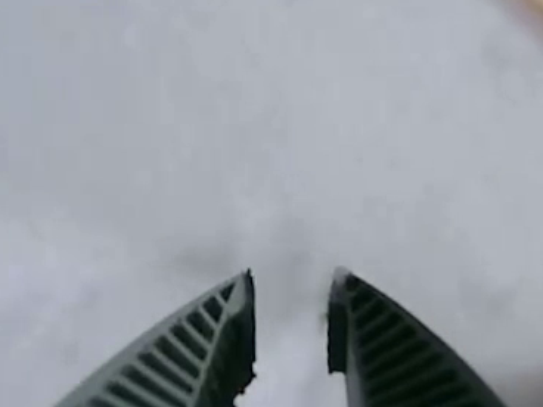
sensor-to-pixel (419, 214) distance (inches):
5.8
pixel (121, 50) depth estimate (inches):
5.3
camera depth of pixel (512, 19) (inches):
5.4
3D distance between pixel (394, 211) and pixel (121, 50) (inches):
2.6
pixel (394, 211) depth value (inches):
5.8
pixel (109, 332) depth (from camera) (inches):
6.0
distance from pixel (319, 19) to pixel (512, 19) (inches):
1.6
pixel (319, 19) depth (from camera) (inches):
5.3
